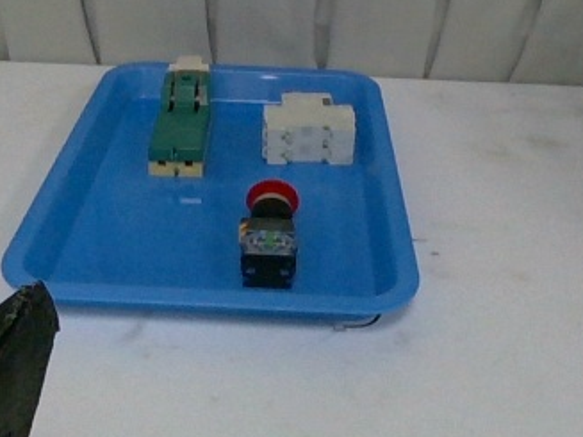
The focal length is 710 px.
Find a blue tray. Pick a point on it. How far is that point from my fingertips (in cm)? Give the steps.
Where the fingertips would meet: pixel (329, 292), depth ≈ 10.2 cm
Blue tray: pixel (114, 238), depth ≈ 51.8 cm
Ahead = object depth - fingertip depth = 51.8 - 10.2 = 41.6 cm
Right of the fingertips ≈ -11.9 cm
Down from the fingertips ≈ 4.8 cm
Straight-line distance = √(ahead² + right² + down²) = √(41.6² + (-11.9)² + 4.8²) = 43.5 cm
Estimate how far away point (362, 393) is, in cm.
40.7
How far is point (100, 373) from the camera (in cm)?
41.2
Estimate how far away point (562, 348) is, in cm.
43.9
